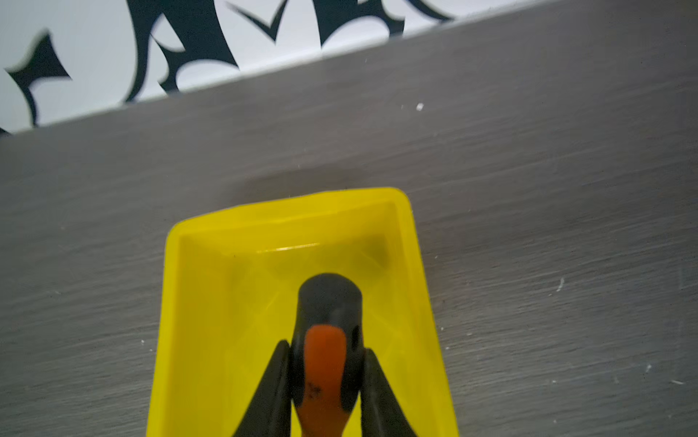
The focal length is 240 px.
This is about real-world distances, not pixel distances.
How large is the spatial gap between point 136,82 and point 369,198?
0.385 metres

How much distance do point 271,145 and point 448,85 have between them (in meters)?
0.223

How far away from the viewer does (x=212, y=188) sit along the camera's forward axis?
281mm

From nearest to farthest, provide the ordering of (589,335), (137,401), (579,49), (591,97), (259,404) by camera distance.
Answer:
1. (259,404)
2. (589,335)
3. (137,401)
4. (591,97)
5. (579,49)

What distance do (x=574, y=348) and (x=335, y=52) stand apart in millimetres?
392

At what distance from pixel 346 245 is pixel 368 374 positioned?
0.159m

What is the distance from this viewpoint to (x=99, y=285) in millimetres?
259

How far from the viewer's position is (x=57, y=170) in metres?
0.325

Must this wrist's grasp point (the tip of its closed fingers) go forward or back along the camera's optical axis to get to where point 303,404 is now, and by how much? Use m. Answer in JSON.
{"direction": "back", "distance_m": 0.020}

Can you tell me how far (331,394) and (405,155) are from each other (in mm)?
235

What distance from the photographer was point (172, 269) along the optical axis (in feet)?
0.573

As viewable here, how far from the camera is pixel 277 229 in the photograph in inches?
7.51

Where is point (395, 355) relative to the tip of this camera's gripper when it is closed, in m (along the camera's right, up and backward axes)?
(0.047, -0.057, -0.107)

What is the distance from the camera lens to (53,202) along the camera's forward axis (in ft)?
1.004

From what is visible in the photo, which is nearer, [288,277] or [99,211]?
[288,277]

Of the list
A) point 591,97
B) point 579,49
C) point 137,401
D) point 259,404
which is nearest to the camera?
point 259,404

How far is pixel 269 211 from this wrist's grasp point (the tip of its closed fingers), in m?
0.111

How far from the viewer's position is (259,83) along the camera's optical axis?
1.093 feet

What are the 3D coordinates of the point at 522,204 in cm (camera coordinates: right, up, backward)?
(17.4, 1.0, -23.2)

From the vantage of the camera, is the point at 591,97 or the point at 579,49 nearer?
the point at 591,97

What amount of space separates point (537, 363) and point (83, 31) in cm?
56.0

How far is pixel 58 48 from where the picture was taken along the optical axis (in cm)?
29.5

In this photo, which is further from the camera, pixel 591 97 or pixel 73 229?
pixel 73 229

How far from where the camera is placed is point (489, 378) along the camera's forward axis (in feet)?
0.628

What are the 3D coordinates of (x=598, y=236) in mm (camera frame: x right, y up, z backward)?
(228, -16, -215)

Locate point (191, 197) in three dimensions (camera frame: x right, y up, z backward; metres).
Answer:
(-0.170, 0.020, -0.280)

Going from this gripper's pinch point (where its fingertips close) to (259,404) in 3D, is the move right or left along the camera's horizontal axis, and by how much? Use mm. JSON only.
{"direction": "left", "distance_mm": 21}
